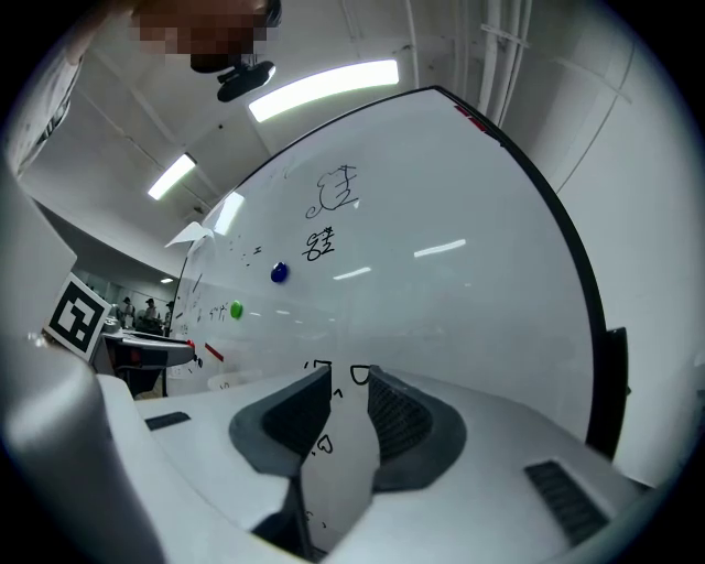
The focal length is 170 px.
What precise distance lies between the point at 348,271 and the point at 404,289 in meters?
0.063

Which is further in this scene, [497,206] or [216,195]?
[216,195]

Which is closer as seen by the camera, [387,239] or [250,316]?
[387,239]

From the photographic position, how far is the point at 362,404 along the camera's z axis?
5.03 inches

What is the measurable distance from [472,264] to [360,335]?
11.8 cm

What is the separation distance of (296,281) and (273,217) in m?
0.170

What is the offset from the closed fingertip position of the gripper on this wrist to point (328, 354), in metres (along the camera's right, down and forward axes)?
(-0.017, 0.019, 0.051)

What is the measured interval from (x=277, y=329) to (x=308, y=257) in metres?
0.103

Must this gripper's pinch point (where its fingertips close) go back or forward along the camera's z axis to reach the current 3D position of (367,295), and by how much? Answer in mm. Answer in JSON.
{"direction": "forward", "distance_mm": 53}

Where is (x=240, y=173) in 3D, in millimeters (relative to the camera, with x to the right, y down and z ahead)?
(-1812, -1763, 2103)

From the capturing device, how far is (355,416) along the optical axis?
12.6cm

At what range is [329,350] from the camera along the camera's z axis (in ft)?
0.519

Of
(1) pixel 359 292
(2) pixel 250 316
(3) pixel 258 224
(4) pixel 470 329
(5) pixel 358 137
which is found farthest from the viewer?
(3) pixel 258 224

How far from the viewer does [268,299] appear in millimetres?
223

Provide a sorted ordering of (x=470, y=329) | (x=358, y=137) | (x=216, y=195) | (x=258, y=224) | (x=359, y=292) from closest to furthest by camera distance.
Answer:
(x=470, y=329), (x=359, y=292), (x=358, y=137), (x=258, y=224), (x=216, y=195)

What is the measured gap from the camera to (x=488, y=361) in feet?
0.322

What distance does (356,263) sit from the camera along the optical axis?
17.6 centimetres

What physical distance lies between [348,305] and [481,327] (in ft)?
0.392

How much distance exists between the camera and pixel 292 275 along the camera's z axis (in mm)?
214

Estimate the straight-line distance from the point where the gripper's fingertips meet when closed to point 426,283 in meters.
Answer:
0.094

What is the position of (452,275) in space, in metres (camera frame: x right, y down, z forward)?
(0.085, -0.006, 0.131)

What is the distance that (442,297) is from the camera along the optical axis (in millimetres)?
129

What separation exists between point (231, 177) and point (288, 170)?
297.3 centimetres

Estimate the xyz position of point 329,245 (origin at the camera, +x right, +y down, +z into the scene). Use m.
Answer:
(-0.028, -0.046, 0.202)

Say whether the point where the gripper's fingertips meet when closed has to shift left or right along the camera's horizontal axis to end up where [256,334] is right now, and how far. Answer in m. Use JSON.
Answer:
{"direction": "left", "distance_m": 0.132}

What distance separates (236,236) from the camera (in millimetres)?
354

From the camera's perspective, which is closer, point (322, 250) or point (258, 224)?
point (322, 250)
